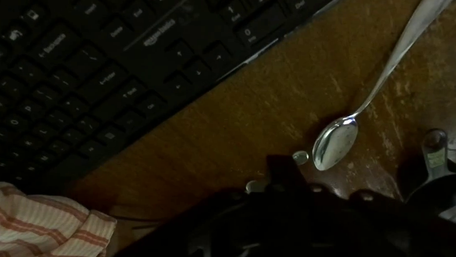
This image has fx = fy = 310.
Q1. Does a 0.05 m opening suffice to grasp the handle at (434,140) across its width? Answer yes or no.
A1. Yes.

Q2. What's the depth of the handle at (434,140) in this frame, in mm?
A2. 315 mm.

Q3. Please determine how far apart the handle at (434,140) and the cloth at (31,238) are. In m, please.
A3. 0.409 m.

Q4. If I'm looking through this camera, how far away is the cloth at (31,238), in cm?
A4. 28.7 cm.

